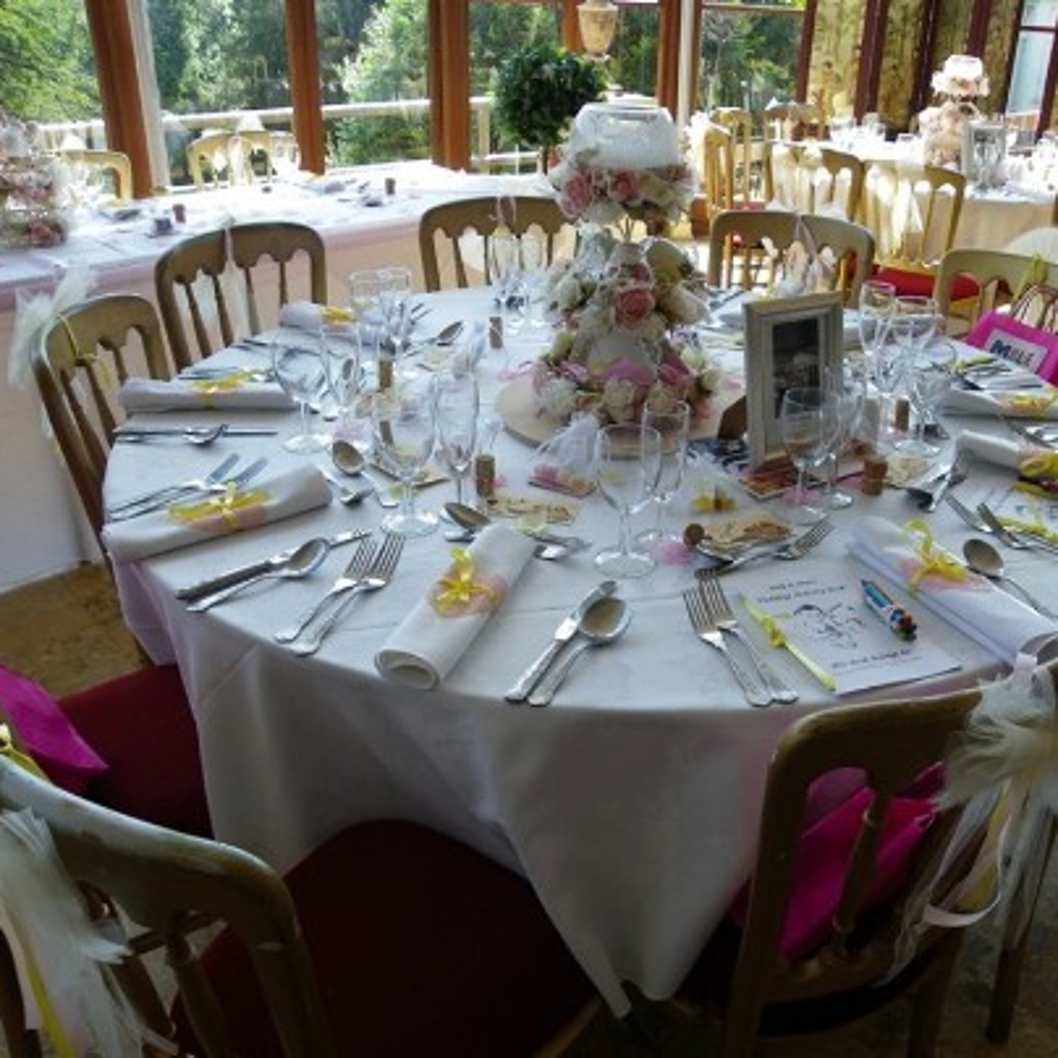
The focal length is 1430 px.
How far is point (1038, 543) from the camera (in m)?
1.419
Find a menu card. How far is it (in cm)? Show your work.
Pixel: (841, 627)
Opposite edges: (752, 574), (949, 671)
Span in the image = √((949 − 752)² + (671 − 574)²) = 220 px
True span ≈ 19.6 cm
Distance = focal length × true span / span in the image = 1430 × 19.6 / 220 = 127.4 cm
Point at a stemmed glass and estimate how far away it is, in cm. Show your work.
Pixel: (407, 449)
Opposite edges: (407, 381), (407, 535)
Span in the image = 535 − 381 = 154 px
True span ≈ 15.6 cm
Distance = focal length × true span / span in the image = 1430 × 15.6 / 154 = 144.9 cm
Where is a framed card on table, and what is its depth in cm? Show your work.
Pixel: (786, 360)
Opposite edges: (750, 464), (810, 294)
Span in the image = √((810 − 750)² + (464 − 294)²) = 180 px
True span ≈ 19.1 cm
Distance = focal length × true span / span in the image = 1430 × 19.1 / 180 = 151.7 cm
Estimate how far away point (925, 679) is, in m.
1.216
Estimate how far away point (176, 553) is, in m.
1.359
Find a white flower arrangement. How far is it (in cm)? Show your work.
Pixel: (624, 331)
Opposite edges: (566, 417), (669, 242)
Span in the image = √((669 − 566)² + (417 − 242)²) = 203 px
True span ≈ 22.7 cm
Distance = focal length × true span / span in the image = 1430 × 22.7 / 203 = 159.9 cm
